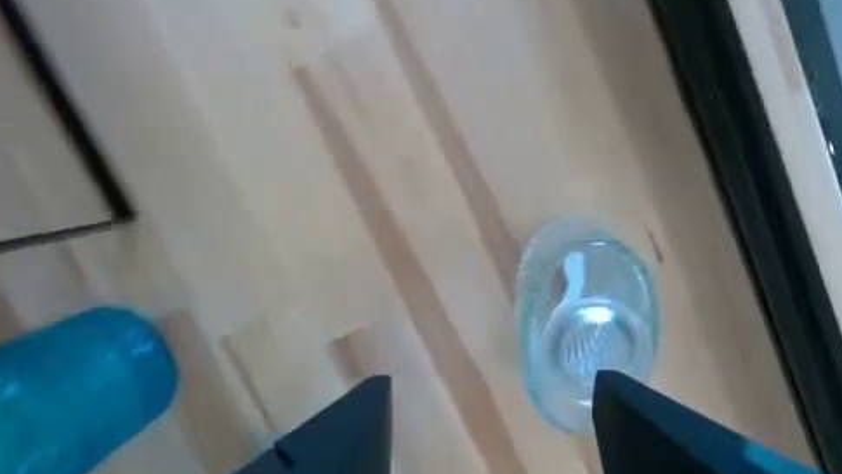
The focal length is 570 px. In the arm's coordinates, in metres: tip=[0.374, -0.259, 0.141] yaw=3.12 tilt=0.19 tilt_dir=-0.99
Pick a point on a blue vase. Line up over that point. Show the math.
Blue vase: at (11, 419)
Going straight down, the gripper lands at: (502, 279)
Offset right in the picture ≈ -0.166 m
Offset up in the picture ≈ -0.040 m
Picture right, in the arm's axes = (cos(yaw), sin(yaw)) = (cos(3.12), sin(3.12)) = (-1.000, 0.022)
Picture up, in the arm's axes = (-sin(yaw), cos(yaw)) = (-0.022, -1.000)
Move = offset right * picture right + offset up * picture up = -0.166 * (-1.000, 0.022) + (-0.040) * (-0.022, -1.000) = (0.167, 0.036) m
Goal = tip + move = (0.374, -0.259) + (0.167, 0.036) = (0.541, -0.223) m
Distance to move = sqrt(0.167^2 + 0.036^2) = 0.171 m
Lined up to begin with (within 0.02 m)? 0.171 >= 0.02, so no
